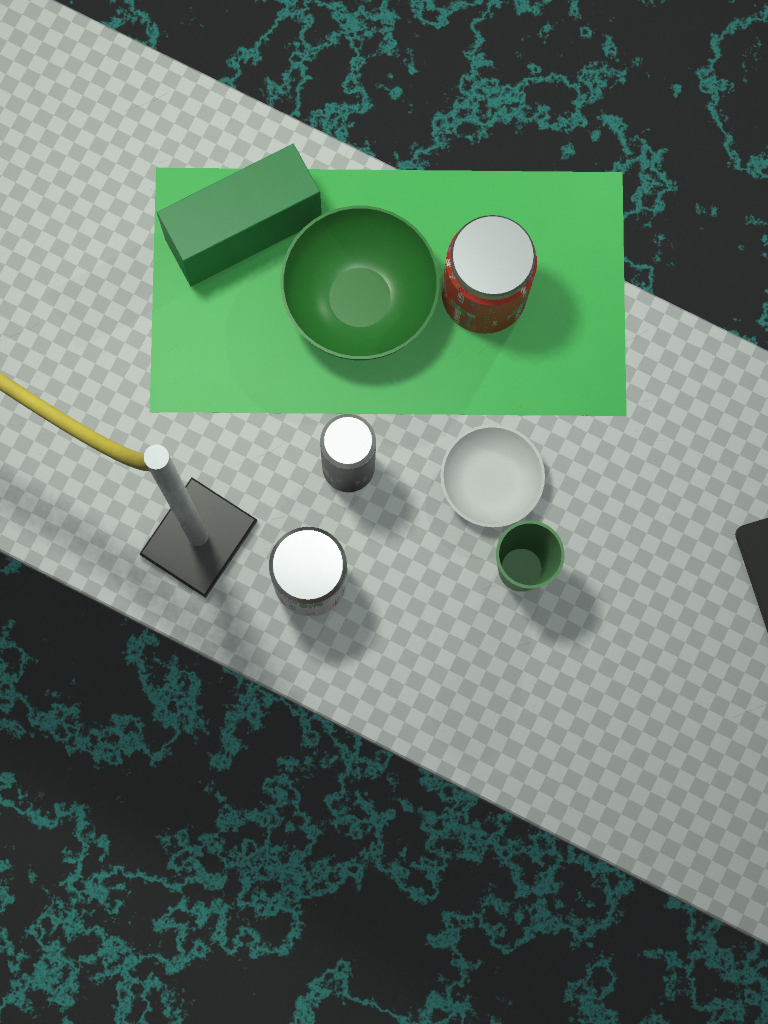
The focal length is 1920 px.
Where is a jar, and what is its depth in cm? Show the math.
Pixel: (488, 274)
Endpoints: (445, 263), (531, 285)
Size in pixels = √((531 - 445)² + (285 - 263)²) = 89 px
Actual size ≈ 8.6 cm
Depth = focal length · actual size / size in pixels = 1920 · 8.6 / 89 = 185.5 cm
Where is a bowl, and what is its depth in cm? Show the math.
Pixel: (360, 282)
Endpoints: (281, 283), (439, 283)
Size in pixels = 439 - 281 = 158 px
Actual size ≈ 15.8 cm
Depth = focal length · actual size / size in pixels = 1920 · 15.8 / 158 = 192.0 cm
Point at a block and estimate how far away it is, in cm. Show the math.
Pixel: (241, 214)
Endpoints: (171, 250), (312, 178)
Size in pixels = √((312 - 171)² + (250 - 178)²) = 158 px
Actual size ≈ 15.7 cm
Depth = focal length · actual size / size in pixels = 1920 · 15.7 / 158 = 190.8 cm
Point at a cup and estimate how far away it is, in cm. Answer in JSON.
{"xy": [529, 555], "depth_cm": 192.2}
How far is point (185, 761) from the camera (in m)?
2.62
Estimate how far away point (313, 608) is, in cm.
184.6
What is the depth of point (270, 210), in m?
1.89
